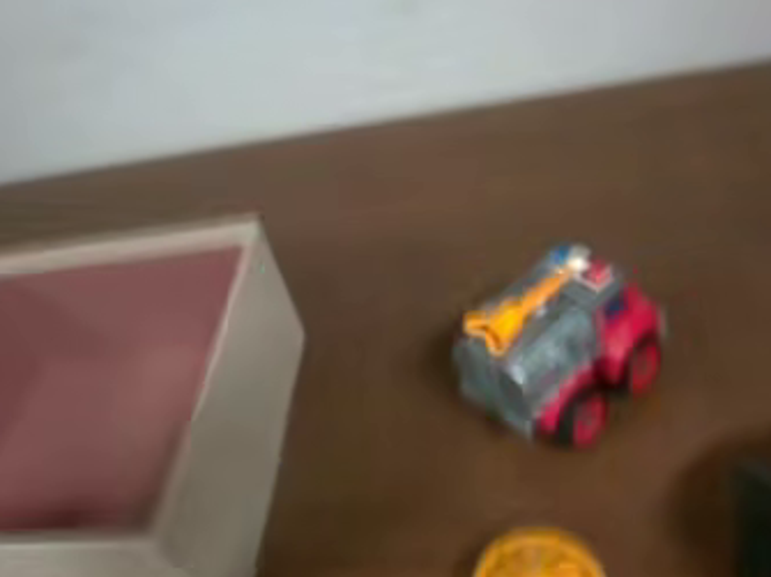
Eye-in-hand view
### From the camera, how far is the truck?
12.9 inches

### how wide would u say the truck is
3.5 inches

